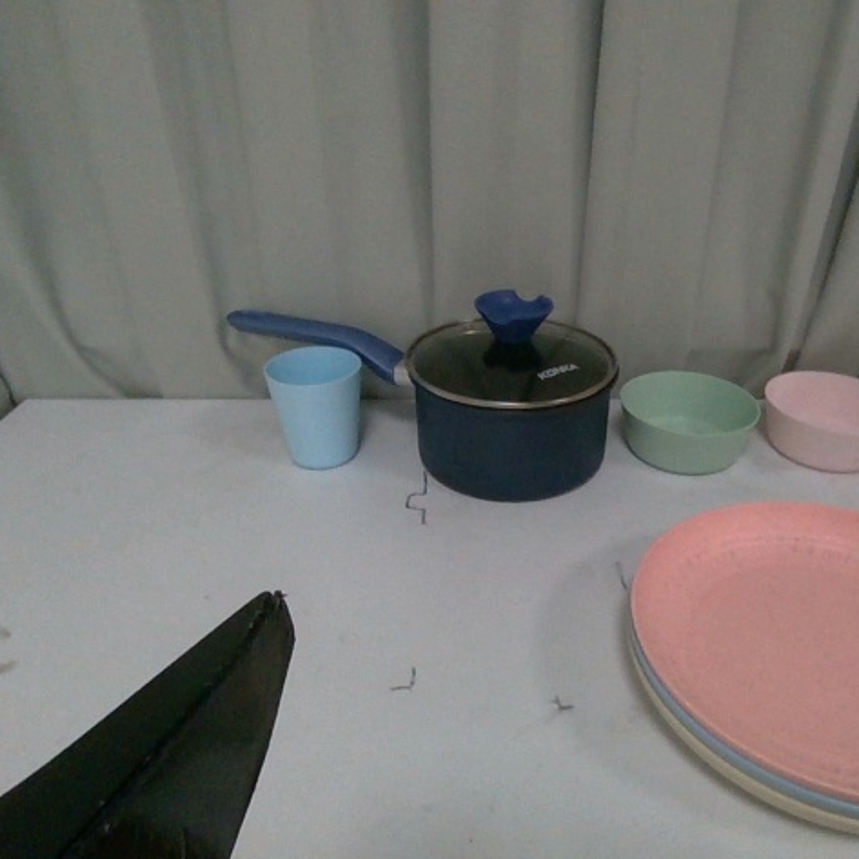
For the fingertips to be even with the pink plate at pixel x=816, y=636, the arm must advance 23.9 cm.
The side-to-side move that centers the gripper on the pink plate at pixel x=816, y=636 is 17.8 cm to the right.
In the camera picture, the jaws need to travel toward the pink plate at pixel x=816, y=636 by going down.
